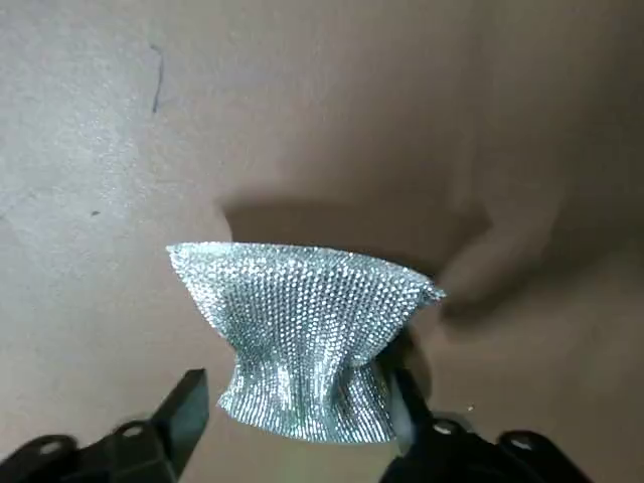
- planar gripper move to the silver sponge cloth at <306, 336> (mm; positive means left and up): (-2, 20)
